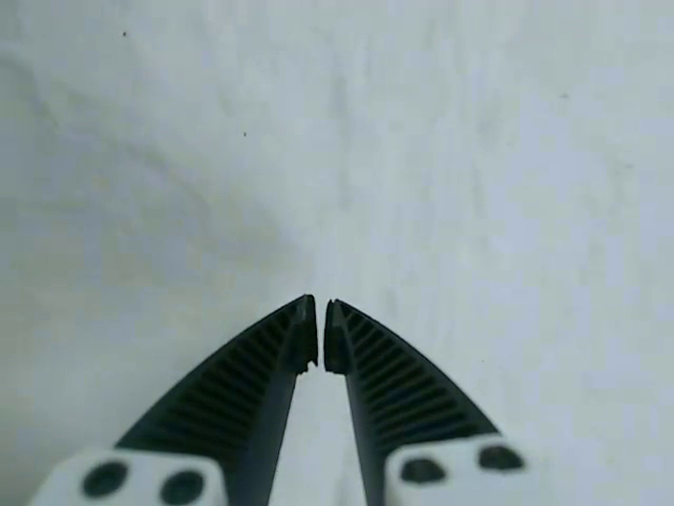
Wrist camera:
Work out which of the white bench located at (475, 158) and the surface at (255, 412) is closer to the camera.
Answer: Going with the surface at (255, 412).
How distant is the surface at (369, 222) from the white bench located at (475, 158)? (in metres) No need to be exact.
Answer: 0.04 m or so.
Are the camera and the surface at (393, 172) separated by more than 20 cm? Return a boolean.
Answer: false
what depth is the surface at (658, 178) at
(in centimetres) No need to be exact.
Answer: I'd estimate 15 cm.
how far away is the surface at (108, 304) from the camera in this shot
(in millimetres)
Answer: 143 mm, roughly.
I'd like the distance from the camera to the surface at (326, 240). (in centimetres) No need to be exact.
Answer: The depth is 14 cm.
